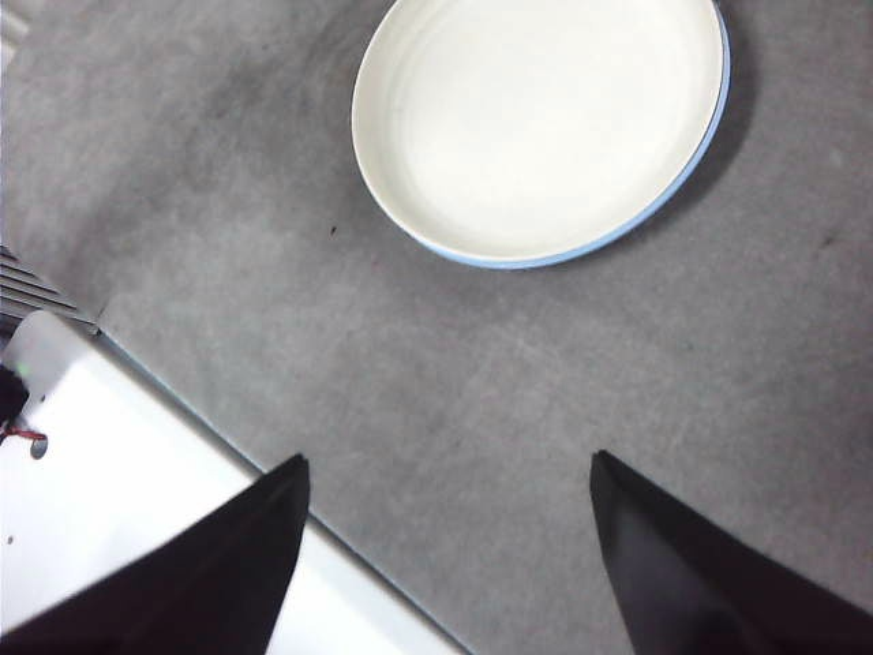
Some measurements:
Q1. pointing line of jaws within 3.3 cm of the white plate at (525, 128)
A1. No.

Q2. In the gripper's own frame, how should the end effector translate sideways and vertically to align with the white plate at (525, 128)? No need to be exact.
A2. Right 4 cm, up 5 cm.

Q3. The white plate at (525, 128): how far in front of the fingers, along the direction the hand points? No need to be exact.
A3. 27 cm.

